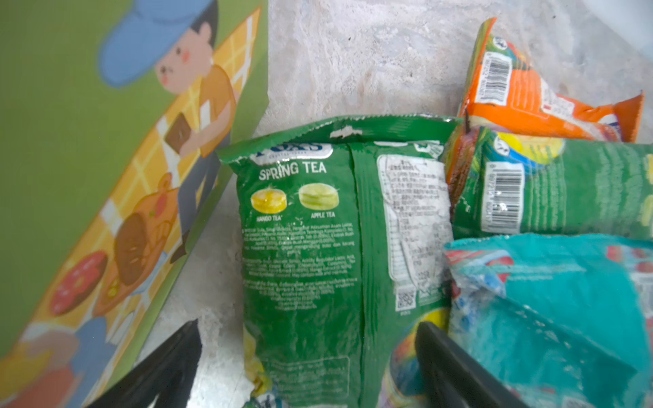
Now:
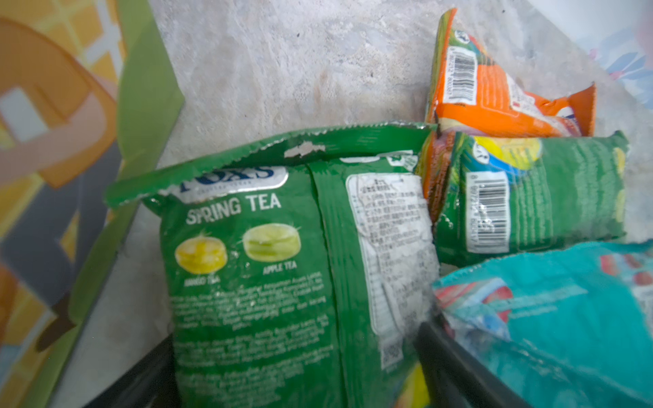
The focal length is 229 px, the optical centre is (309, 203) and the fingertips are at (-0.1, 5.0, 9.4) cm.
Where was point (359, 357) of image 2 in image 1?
[377, 292]
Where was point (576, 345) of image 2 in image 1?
[565, 308]
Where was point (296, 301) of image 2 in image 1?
[332, 240]
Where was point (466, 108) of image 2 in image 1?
[495, 108]
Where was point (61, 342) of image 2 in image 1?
[178, 262]
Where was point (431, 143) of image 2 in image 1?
[458, 137]
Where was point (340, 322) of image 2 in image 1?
[364, 262]
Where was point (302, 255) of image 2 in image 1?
[339, 208]
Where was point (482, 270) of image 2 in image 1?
[490, 242]
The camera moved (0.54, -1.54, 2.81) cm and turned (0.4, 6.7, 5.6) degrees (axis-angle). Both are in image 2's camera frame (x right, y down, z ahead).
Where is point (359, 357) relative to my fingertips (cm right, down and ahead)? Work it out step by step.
Same point in image 1: (377, 292)
Lens distortion: small
Without the rotation = (377, 292) rotated by (-0.4, -6.7, -5.6) degrees = (357, 286)
Shift in y = 286 − 357 = -71 px
Pixels from centre = 286 − 203 = 83 px
Depth = (focal length × move down − pixels from centre × move ahead) ÷ shift = (229 × (-1.54) − 83 × 2.81) ÷ (-71) = (-352.66 − 233.23) ÷ (-71) = -585.89 ÷ (-71) = 8.3 cm
Right of the camera ≈ 1.8 cm
Down from the camera ≈ 5.2 cm
From the fingertips = (right, down, depth) − fingertips = (1.8, 5.2, 8.3) − (-0.1, 5.0, 9.4) = (1.9, 0.2, -1.1) cm
Between the fingers? yes
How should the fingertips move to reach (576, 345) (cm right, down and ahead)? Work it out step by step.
Same point in image 1: (565, 308)
Lens distortion: small
Without the rotation = (565, 308) rotated by (-0.4, -6.7, -5.6) degrees = (520, 277)
Shift in y = 277 − 345 = -68 px
Pixels from centre = 277 − 203 = 74 px
Depth = (focal length × move down − pixels from centre × move ahead) ÷ shift = (229 × (-1.54) − 74 × 2.81) ÷ (-68) = (-352.66 − 207.94) ÷ (-68) = -560.6 ÷ (-68) = 8.2 cm
Right of the camera ≈ 9.6 cm
Down from the camera ≈ 4.8 cm
From the fingertips = (right, down, depth) − fingertips = (9.6, 4.8, 8.2) − (-0.1, 5.0, 9.4) = (9.7, -0.2, -1.2) cm
Between the fingers? no
